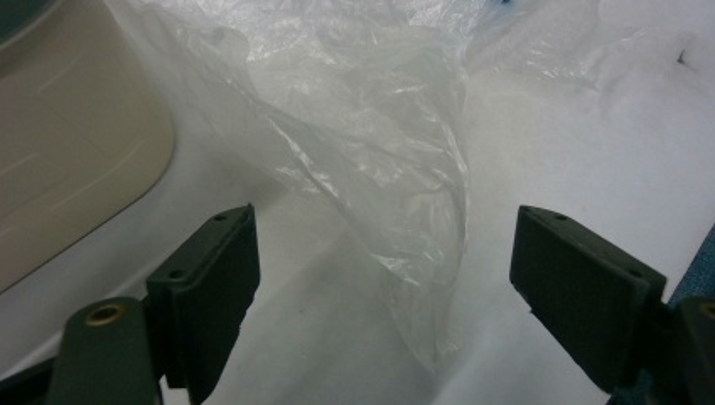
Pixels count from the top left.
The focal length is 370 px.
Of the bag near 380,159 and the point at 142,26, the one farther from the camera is the point at 142,26.
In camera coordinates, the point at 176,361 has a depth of 2.5 in.
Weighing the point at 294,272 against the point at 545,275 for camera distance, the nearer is the point at 545,275.
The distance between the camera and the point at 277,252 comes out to 5.2 in.
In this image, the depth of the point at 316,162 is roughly 5.5 in.
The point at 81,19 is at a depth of 3.3 in.
